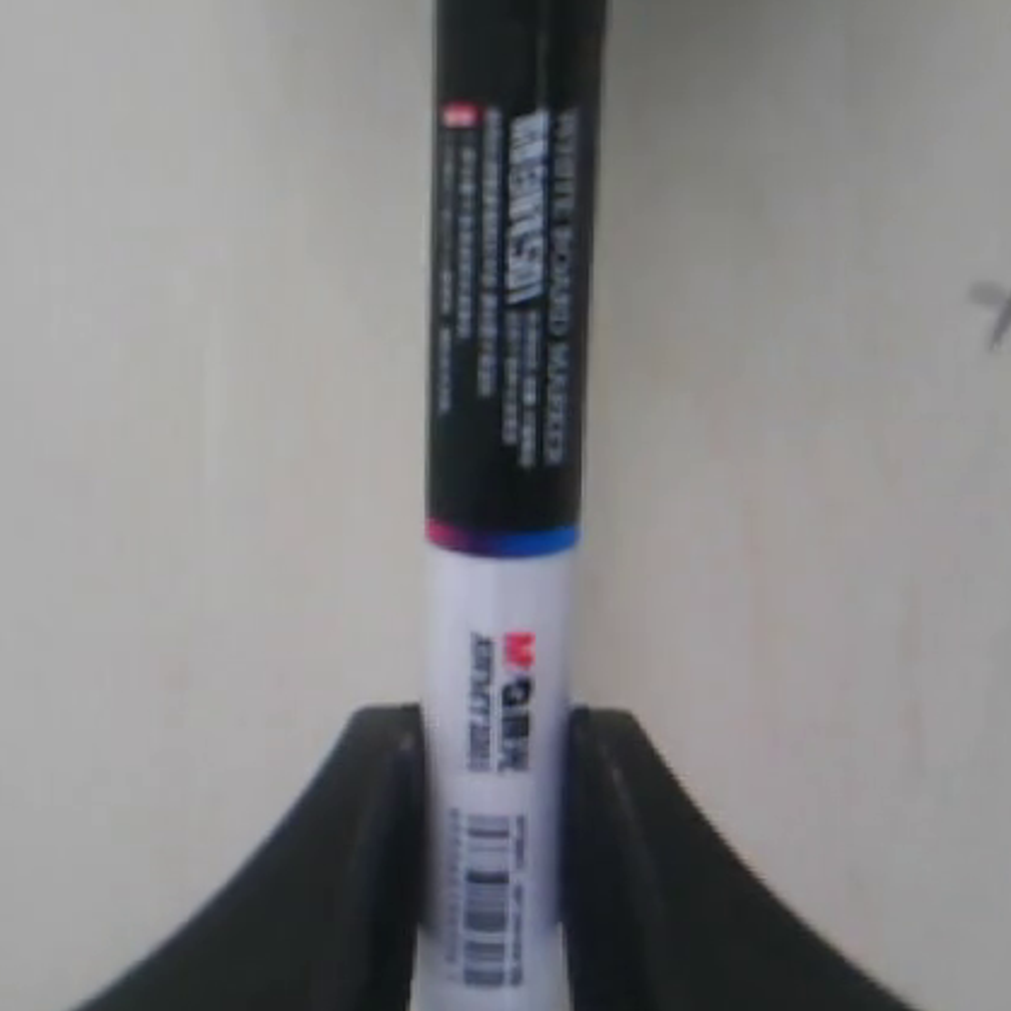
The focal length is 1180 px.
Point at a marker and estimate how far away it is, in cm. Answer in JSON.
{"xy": [522, 18], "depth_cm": 8.9}
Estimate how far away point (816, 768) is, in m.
0.144
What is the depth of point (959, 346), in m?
0.120
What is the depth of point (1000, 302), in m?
0.117
